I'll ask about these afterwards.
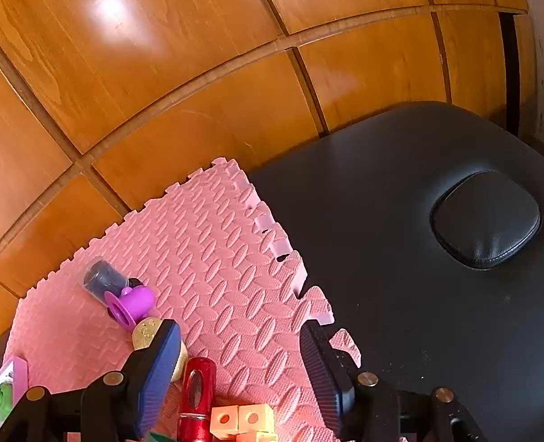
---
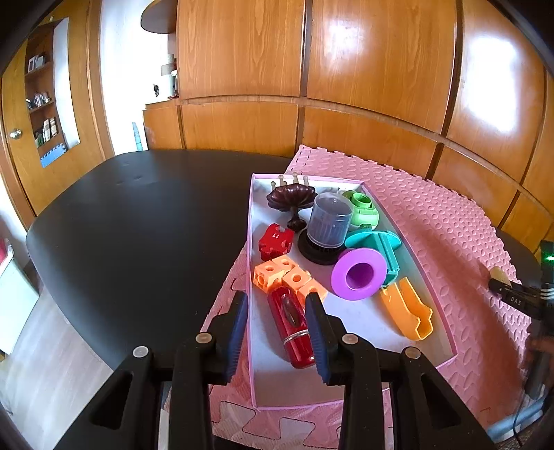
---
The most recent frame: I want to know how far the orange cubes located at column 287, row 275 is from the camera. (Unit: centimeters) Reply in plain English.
Measured from the camera, the orange cubes located at column 287, row 275 are 19.2 centimetres away.

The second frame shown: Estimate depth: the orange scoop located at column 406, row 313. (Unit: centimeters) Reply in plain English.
The orange scoop located at column 406, row 313 sits 16.3 centimetres from the camera.

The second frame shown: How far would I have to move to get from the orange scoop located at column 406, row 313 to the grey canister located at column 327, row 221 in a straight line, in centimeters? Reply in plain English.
As the crow flies, the orange scoop located at column 406, row 313 to the grey canister located at column 327, row 221 is 11.8 centimetres.

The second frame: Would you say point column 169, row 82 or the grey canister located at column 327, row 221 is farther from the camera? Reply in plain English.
Of point column 169, row 82 and the grey canister located at column 327, row 221, the more remote from the camera is point column 169, row 82.

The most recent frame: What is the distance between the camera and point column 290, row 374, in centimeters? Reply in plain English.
The estimated depth of point column 290, row 374 from the camera is 14.6 centimetres.

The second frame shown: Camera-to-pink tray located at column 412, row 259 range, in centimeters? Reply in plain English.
The camera sees the pink tray located at column 412, row 259 at a depth of 21.1 centimetres.

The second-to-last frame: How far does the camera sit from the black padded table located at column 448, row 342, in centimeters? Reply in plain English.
The z-distance from the camera to the black padded table located at column 448, row 342 is 17.0 centimetres.

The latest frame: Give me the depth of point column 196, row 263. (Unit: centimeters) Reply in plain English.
Relative to the camera, point column 196, row 263 sits at a depth of 24.7 centimetres.

